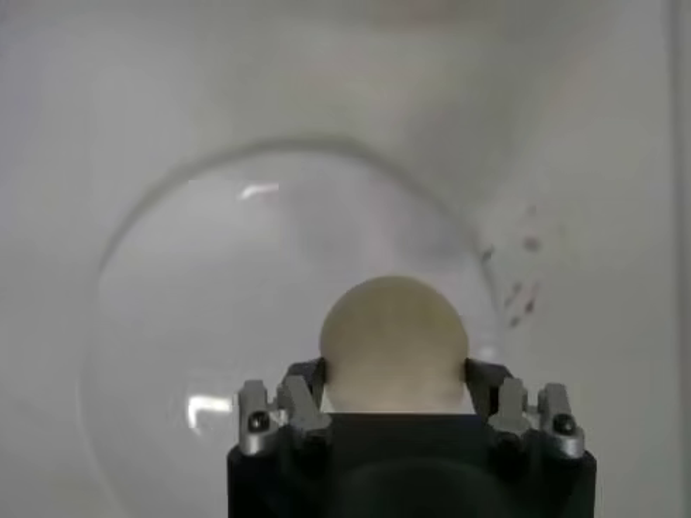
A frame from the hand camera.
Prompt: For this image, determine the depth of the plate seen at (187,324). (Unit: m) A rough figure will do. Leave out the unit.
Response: 0.36

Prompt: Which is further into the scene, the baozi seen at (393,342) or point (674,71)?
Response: point (674,71)

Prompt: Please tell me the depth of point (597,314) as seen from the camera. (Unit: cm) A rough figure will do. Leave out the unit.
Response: 40

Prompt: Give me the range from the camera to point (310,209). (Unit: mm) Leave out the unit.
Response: 370

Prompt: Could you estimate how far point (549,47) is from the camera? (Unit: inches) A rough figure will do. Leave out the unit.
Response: 16

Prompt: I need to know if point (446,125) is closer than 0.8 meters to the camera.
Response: Yes.

